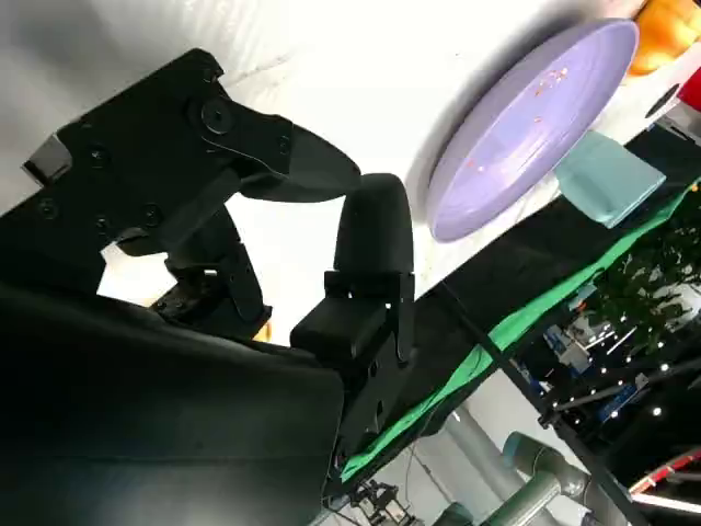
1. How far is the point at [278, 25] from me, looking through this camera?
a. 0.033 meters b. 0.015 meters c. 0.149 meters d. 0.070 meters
c
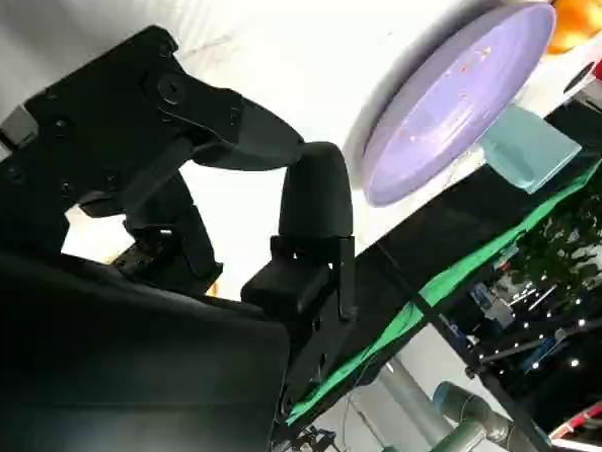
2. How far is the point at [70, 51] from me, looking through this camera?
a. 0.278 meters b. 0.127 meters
b
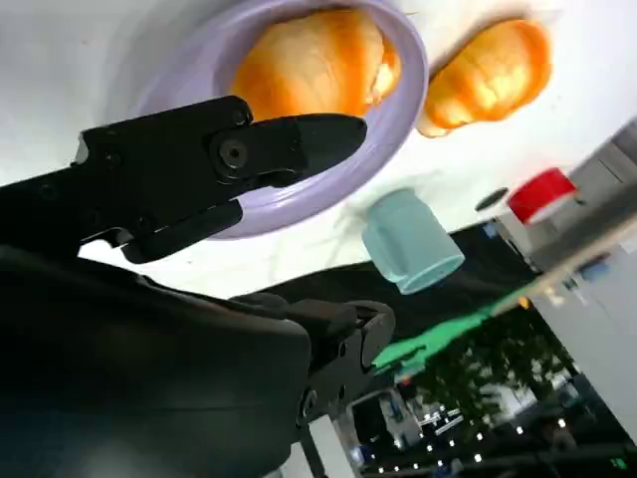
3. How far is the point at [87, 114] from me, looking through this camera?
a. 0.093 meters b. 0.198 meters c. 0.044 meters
b
